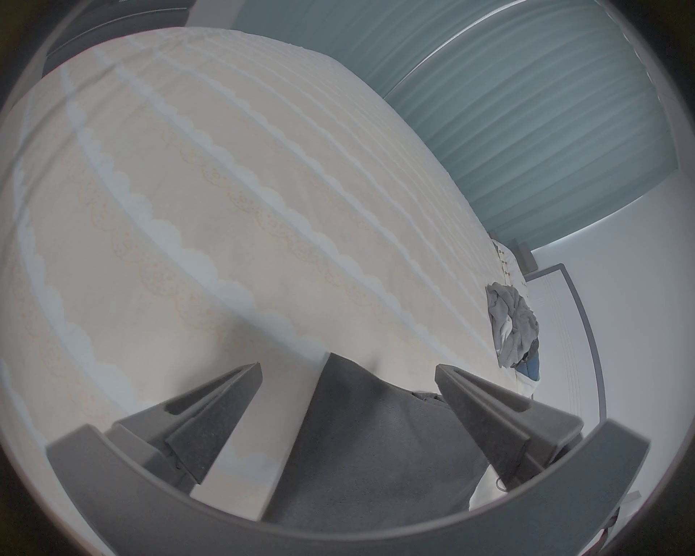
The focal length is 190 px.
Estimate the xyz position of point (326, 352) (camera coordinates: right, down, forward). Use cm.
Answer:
(-1.3, 4.9, 12.0)

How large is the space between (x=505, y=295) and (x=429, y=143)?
118.4 centimetres

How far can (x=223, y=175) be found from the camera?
0.11 metres

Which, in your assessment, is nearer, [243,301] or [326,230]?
[243,301]

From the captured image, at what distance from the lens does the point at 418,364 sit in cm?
17.2

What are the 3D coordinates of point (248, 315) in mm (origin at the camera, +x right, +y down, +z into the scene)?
(-56, 21, 99)

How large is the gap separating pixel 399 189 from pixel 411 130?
2.567 feet

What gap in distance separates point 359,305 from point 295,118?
23.9cm

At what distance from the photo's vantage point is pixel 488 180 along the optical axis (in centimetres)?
107.2

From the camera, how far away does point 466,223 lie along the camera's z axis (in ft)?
1.96

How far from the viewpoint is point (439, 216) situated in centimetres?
38.5

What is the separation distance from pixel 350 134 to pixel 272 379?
0.34 metres

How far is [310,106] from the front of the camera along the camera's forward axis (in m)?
0.22

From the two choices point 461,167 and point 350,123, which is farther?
point 461,167

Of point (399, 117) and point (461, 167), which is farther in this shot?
point (461, 167)

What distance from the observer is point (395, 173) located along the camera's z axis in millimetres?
308

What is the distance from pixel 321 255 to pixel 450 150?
1.45 metres

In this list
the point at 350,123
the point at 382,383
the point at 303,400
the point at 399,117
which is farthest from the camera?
the point at 399,117

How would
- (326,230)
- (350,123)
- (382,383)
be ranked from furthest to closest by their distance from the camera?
(350,123) > (326,230) > (382,383)

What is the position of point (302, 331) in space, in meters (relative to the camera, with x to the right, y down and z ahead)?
(-0.028, 0.034, 0.115)

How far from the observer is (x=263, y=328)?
102 mm

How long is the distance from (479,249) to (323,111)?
0.66m

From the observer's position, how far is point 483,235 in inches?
33.01
